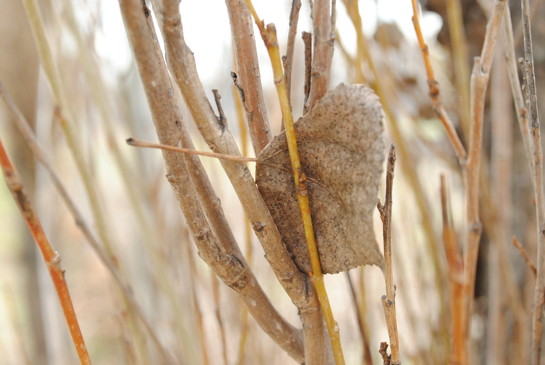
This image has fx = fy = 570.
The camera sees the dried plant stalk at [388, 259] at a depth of 20.3 centimetres.
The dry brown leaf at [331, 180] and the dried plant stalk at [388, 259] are 3.6 centimetres apart.
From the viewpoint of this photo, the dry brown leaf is 19.7 centimetres away.
